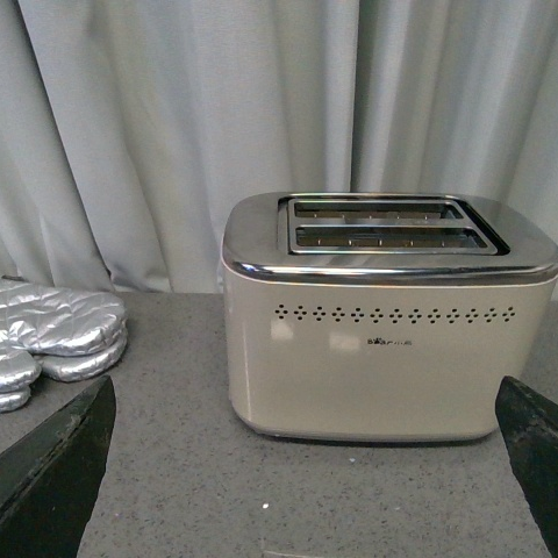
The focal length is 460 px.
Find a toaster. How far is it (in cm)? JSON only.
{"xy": [383, 310], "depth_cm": 32.7}
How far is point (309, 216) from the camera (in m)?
0.411
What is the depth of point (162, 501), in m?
0.364
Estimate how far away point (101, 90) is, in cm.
49.5
